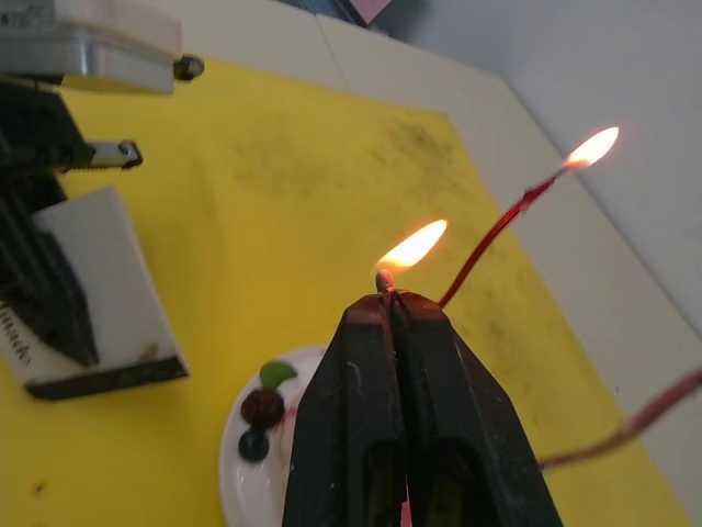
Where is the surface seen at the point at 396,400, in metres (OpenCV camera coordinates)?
(0.007, 0.021, 0.065)

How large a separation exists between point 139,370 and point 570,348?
342mm

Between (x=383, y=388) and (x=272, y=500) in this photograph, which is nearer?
(x=383, y=388)

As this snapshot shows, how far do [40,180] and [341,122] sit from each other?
29.5 cm

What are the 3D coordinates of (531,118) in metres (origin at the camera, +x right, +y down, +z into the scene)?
(0.313, -0.246, 0.734)

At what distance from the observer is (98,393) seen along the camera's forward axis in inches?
6.88

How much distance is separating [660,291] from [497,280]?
0.32 meters

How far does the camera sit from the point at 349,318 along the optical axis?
0.08m

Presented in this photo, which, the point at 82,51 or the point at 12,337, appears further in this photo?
the point at 12,337

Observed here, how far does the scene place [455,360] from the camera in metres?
0.07

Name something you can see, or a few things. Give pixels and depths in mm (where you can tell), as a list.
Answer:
- candles (499, 227)
- burning match (385, 278): 110 mm

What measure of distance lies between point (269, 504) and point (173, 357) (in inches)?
3.04

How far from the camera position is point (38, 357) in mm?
171

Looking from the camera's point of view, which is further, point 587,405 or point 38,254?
point 587,405

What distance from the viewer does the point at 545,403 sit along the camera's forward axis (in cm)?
31.2

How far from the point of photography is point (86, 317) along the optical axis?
0.16m

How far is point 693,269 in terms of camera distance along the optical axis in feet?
1.73

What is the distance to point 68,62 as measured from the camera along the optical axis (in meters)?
0.13
